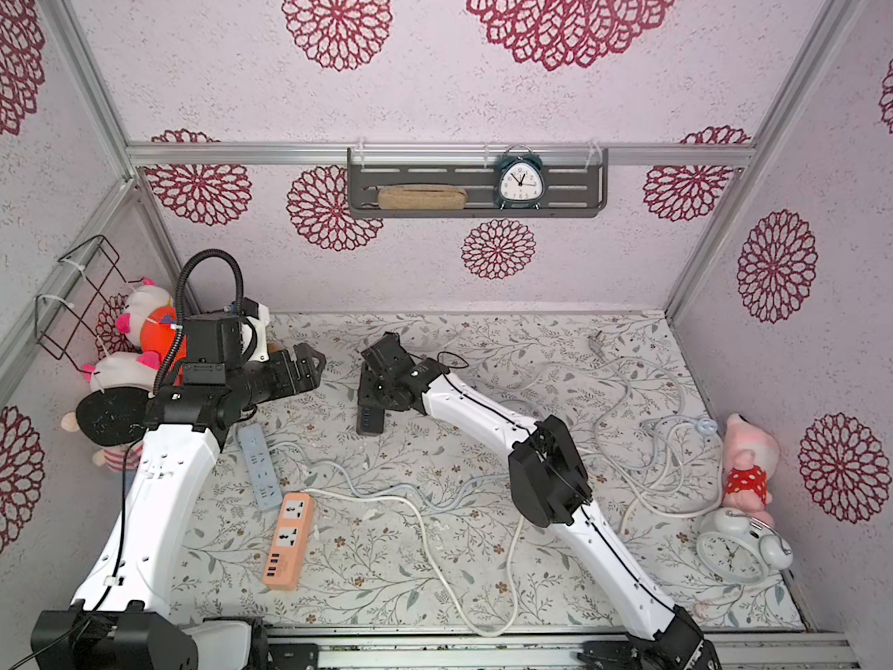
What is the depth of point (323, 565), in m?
0.858
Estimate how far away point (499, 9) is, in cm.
78.6
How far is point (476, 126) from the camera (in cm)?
92.8
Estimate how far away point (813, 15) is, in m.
0.790
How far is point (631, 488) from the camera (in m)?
0.942
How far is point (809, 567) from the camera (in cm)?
85.7
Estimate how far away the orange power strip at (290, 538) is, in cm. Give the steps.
Opposite edges: (279, 586), (300, 491)
Actual size ≈ 15.8 cm
Size in pixels = √((300 − 279)² + (586 − 491)²) = 97 px
Focal length ≈ 500 px
Depth = focal length × actual size ÷ size in pixels = 500 × 15.8 ÷ 97 = 81.4 cm
